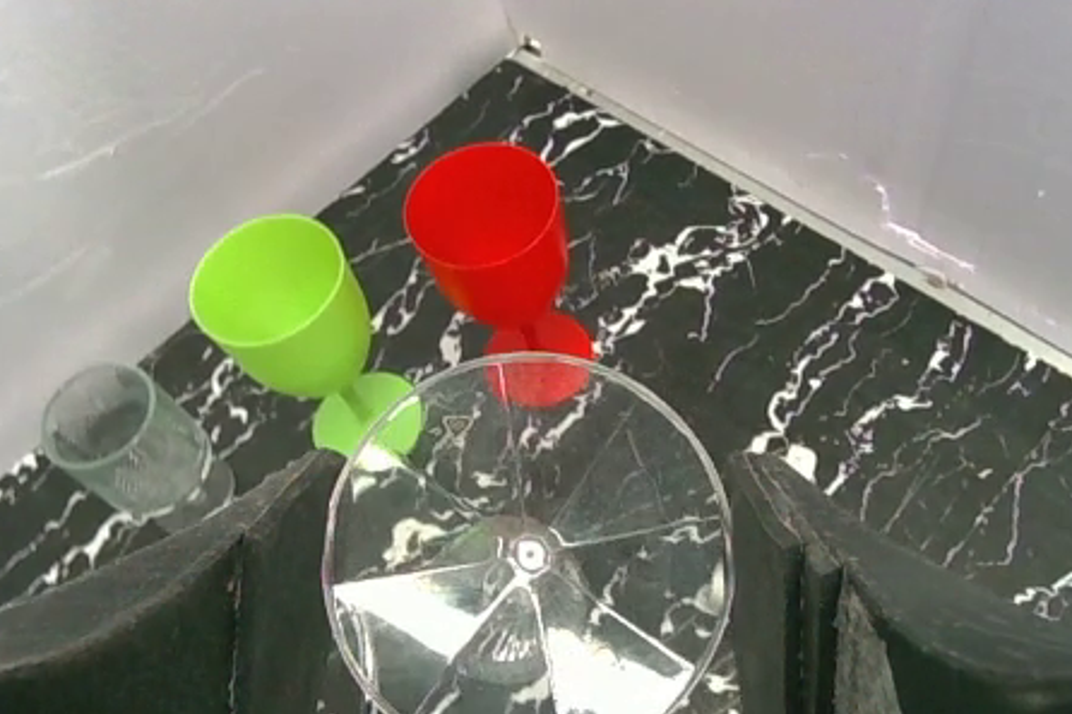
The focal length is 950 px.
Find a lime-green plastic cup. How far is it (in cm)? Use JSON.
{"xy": [277, 294], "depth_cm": 53.3}
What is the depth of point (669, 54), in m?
0.694
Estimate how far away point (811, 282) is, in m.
0.643
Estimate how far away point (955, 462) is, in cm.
56.3
